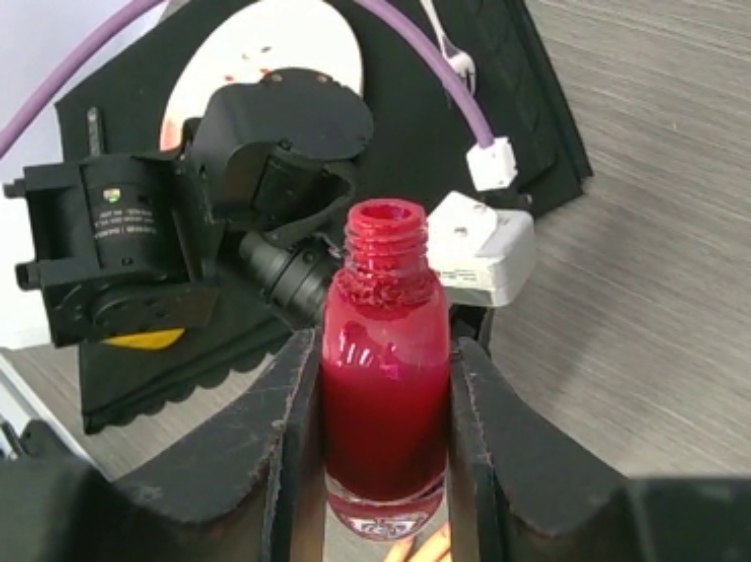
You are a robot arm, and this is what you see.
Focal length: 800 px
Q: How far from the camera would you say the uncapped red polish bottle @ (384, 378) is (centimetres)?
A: about 11.6 centimetres
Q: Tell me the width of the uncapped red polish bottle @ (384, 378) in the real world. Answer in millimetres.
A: about 20 millimetres
